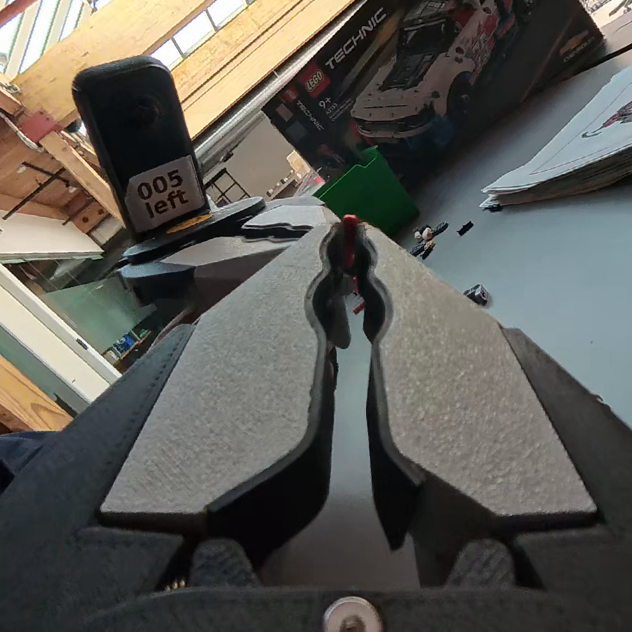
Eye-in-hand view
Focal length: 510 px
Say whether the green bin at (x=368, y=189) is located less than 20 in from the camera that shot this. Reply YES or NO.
NO
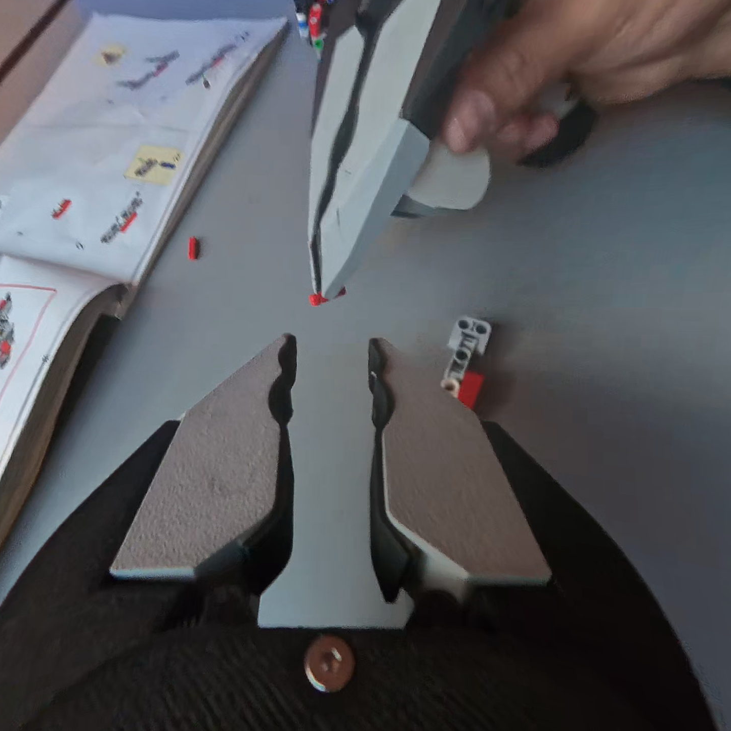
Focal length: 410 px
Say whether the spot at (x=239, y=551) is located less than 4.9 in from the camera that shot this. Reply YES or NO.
YES
